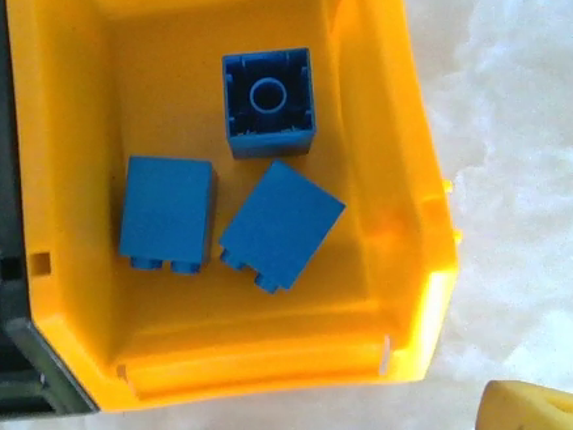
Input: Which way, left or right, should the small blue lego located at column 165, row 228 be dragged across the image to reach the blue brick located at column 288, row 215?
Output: right
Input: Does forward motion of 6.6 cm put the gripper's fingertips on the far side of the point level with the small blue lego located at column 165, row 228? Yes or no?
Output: no
